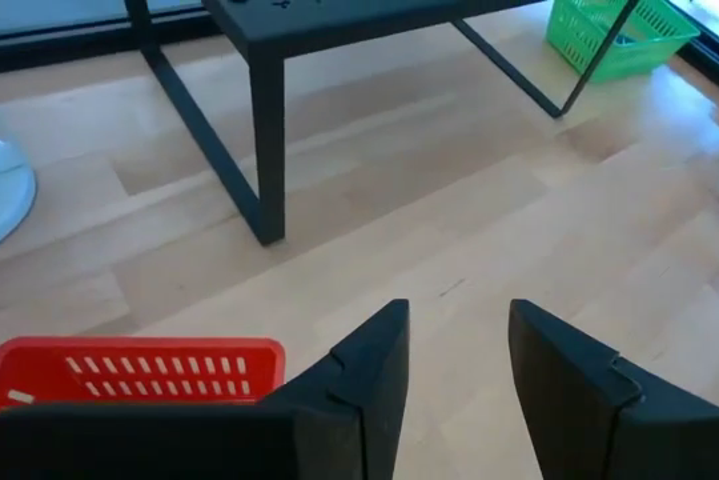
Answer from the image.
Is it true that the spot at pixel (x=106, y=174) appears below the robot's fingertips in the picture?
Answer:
no
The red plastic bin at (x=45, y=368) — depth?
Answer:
7.3 inches
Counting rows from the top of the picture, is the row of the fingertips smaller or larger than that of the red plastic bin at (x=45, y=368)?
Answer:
smaller
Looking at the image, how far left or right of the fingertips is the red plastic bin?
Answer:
left: 6.8 inches
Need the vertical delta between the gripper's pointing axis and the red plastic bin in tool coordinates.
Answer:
down: 2.3 inches
